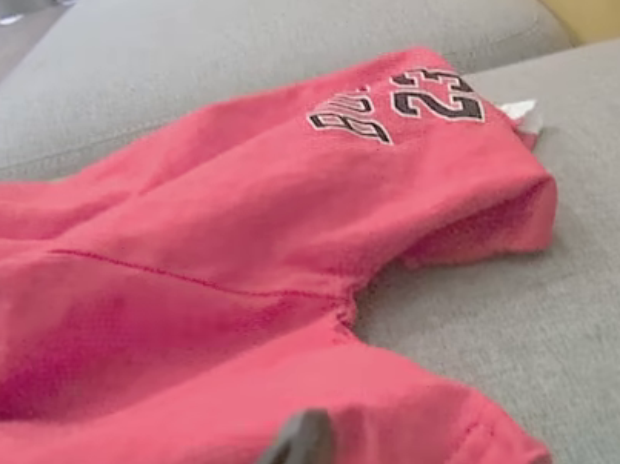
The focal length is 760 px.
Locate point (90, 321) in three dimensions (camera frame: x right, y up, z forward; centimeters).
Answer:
(-5.6, -2.4, 21.1)

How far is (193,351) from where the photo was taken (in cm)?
21.5

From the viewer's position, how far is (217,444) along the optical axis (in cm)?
15.4

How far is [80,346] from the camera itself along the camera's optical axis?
0.21 meters

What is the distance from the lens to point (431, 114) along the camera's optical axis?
10.36 inches

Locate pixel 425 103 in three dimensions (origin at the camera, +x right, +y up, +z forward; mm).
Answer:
(40, 43, 267)

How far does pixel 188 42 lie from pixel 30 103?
140mm

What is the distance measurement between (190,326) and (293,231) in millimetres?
40

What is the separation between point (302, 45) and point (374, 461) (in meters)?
0.56

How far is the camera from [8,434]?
18.1 centimetres

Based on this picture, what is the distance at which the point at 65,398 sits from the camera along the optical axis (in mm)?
211

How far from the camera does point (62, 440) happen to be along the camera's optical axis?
169 millimetres

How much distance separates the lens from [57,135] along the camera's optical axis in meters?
0.67

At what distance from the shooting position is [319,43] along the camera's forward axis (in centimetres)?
67.2

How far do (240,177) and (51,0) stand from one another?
3.83 m

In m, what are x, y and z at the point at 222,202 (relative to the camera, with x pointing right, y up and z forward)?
(-0.023, 0.007, 0.227)

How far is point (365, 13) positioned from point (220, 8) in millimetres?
154

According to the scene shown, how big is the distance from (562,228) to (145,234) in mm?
131
